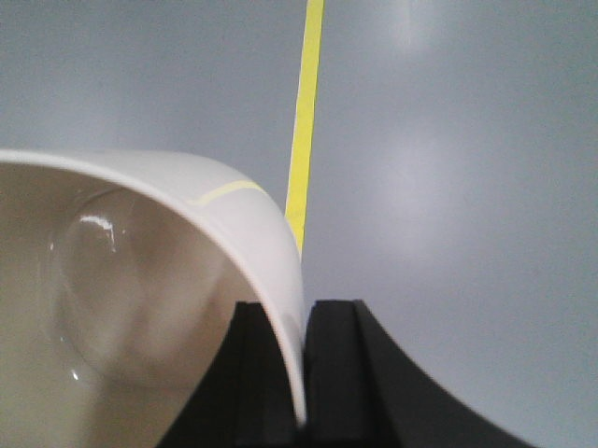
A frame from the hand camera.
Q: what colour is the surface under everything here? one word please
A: grey
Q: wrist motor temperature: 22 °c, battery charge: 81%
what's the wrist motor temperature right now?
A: the wrist motor is at 22 °c.
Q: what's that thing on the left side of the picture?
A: a shiny, hollow white round object, maybe a cup or bowl
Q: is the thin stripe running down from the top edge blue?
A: no, the stripe is yellow.
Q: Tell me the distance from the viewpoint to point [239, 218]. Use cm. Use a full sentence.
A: In this image, the depth of point [239, 218] is roughly 10.9 centimetres.
